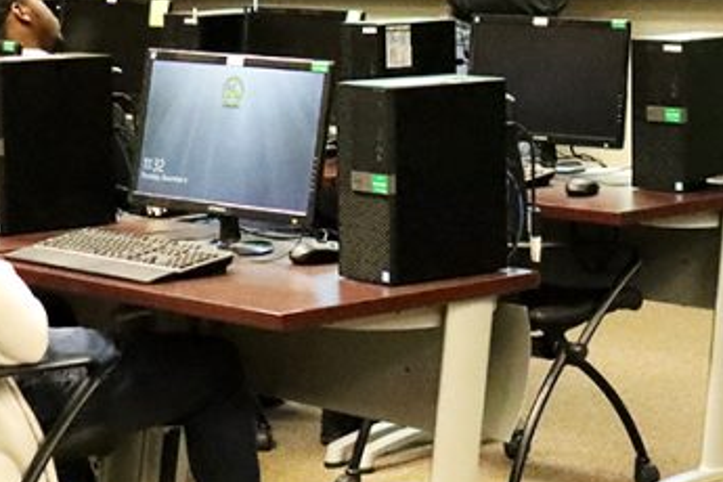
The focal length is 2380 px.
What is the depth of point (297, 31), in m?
6.320
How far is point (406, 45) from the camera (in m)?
6.035
